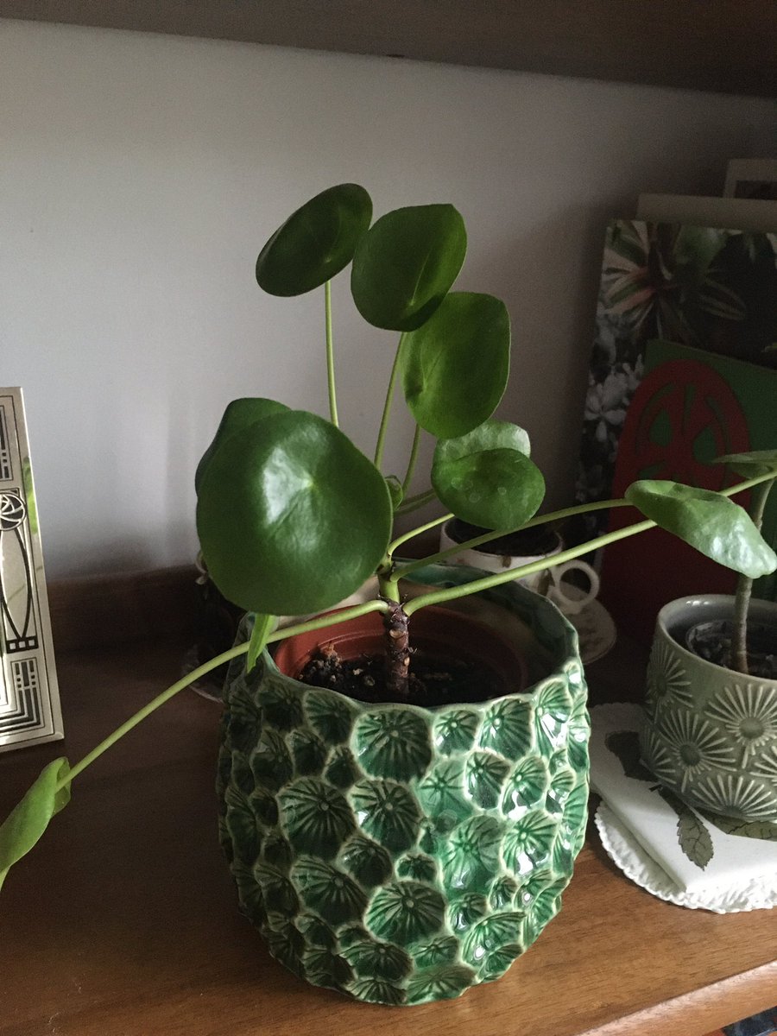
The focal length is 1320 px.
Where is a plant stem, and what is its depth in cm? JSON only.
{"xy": [207, 669], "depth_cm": 50.0}
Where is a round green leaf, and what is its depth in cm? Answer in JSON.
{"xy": [292, 516], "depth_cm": 42.5}
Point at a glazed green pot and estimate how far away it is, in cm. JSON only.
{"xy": [408, 818], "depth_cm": 50.3}
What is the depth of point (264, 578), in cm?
42.1
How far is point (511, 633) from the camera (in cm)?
59.8
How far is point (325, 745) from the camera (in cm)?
50.5
